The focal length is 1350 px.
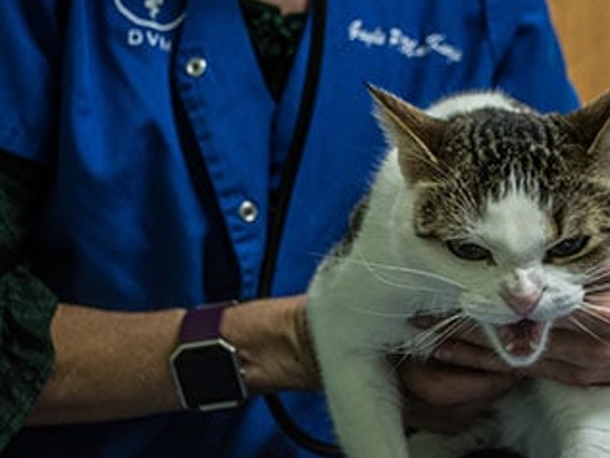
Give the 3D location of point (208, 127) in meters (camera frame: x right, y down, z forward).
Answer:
(-0.07, -0.08, 1.03)

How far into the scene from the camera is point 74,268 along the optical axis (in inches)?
40.1

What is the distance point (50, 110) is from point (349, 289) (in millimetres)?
272

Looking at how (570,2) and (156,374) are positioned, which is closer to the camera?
(156,374)

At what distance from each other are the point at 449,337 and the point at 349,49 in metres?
0.32

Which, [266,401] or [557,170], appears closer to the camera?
[557,170]

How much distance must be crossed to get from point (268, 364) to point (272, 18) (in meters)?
0.32

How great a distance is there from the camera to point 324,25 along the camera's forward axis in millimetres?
1061

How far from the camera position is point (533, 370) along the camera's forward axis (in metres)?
0.87

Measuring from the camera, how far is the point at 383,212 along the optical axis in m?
0.92

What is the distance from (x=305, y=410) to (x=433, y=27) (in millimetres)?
340

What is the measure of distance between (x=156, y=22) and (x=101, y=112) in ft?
0.32

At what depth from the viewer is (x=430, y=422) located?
0.94m

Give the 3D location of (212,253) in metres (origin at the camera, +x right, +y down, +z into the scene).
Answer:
(-0.07, 0.02, 1.05)

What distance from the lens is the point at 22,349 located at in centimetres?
91

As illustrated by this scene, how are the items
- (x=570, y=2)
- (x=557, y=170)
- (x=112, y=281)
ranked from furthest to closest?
(x=570, y=2) → (x=112, y=281) → (x=557, y=170)

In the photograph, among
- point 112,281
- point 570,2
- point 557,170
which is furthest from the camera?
point 570,2

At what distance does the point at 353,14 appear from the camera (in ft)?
3.62

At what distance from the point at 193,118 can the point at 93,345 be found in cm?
20

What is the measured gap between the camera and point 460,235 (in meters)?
0.81

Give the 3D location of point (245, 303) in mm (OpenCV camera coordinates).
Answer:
(-43, 53, 970)

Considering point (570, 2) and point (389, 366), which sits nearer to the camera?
point (389, 366)

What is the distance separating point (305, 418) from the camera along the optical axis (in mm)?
1061
